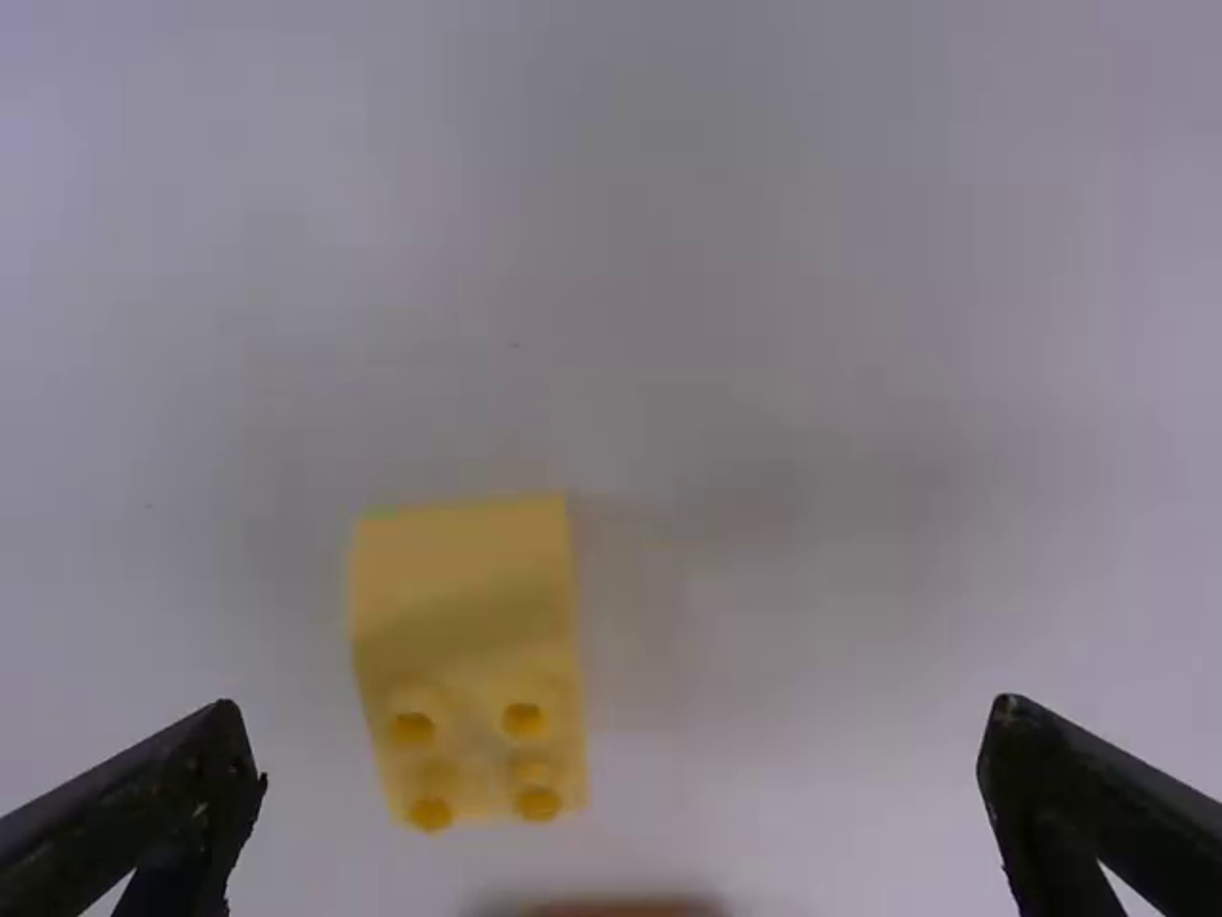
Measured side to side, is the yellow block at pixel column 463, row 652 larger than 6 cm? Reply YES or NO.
NO
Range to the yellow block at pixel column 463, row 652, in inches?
~3.9 in
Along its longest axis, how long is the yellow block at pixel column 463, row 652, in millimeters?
~48 mm
